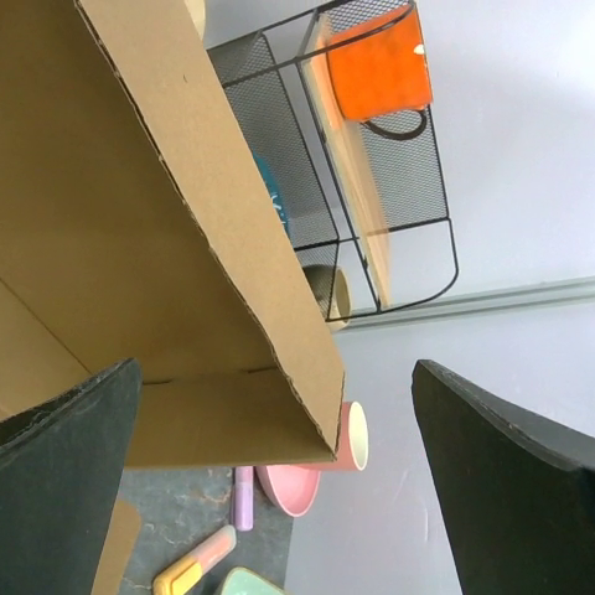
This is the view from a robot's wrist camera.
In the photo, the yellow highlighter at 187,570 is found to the left of the gripper.
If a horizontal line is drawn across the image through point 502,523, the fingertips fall above it.
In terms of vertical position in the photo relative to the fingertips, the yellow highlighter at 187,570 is further down.
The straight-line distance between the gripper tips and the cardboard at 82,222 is 14 centimeters.
